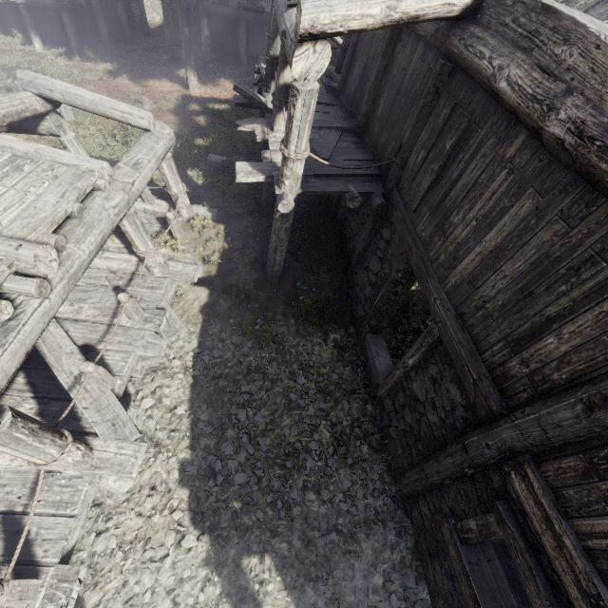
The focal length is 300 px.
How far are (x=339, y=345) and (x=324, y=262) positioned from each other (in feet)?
7.54

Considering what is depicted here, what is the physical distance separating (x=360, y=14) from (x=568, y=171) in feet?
10.3

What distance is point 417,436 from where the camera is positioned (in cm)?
524

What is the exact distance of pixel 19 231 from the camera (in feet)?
13.3

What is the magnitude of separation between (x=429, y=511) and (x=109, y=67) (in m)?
24.2

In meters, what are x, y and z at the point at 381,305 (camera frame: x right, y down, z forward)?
(1.64, 0.03, 6.43)

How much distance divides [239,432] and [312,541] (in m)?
2.46

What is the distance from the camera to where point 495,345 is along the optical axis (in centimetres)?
373

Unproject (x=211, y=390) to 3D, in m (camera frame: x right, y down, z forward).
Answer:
(-2.14, 2.00, 7.01)

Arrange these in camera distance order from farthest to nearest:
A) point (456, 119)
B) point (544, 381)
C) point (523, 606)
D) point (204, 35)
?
point (204, 35), point (523, 606), point (456, 119), point (544, 381)

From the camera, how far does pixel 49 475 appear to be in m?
4.56

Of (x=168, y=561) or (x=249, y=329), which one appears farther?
(x=249, y=329)

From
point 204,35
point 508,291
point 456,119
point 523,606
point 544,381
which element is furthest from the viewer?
point 204,35

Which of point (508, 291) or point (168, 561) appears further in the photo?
point (168, 561)

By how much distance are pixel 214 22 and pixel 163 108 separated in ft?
34.6

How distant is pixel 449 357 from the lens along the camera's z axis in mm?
4492

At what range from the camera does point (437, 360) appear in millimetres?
4746

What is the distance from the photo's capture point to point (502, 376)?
363 cm

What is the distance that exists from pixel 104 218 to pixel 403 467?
6.92 meters

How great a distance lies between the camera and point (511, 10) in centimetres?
351

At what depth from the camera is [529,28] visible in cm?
333

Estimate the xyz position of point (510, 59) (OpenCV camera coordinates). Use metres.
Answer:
(2.37, -2.80, 3.48)

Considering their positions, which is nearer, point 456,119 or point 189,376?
point 456,119
